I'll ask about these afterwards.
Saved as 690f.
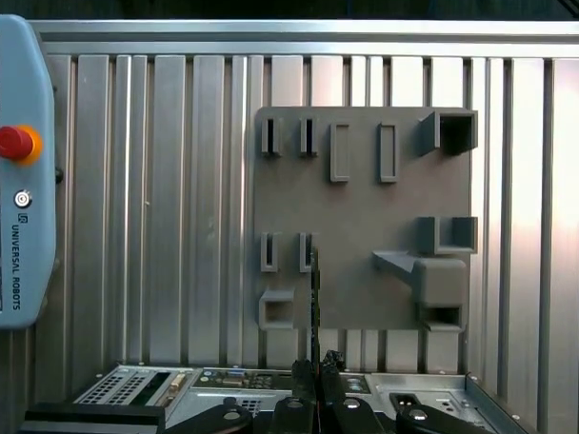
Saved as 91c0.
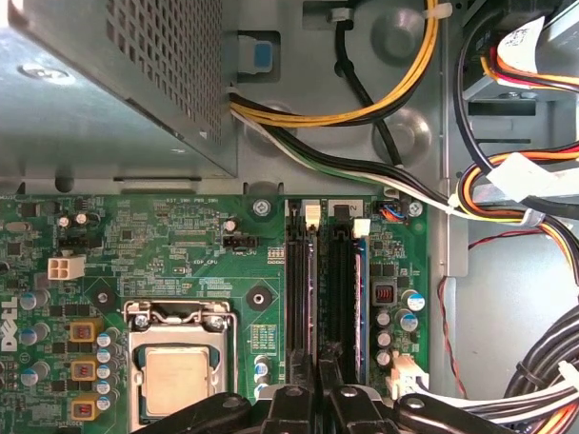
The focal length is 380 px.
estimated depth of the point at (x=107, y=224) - 181 mm
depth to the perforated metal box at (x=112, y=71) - 60 mm
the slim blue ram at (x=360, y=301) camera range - 163 mm
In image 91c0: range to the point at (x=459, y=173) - 182 mm
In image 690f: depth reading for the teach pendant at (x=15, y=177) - 344 mm
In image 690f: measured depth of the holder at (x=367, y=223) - 366 mm
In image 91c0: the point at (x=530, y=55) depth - 120 mm
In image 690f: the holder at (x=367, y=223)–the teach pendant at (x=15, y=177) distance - 332 mm
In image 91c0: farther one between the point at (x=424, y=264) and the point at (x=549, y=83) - the point at (x=424, y=264)
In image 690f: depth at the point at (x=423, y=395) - 346 mm
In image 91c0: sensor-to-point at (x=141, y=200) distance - 181 mm
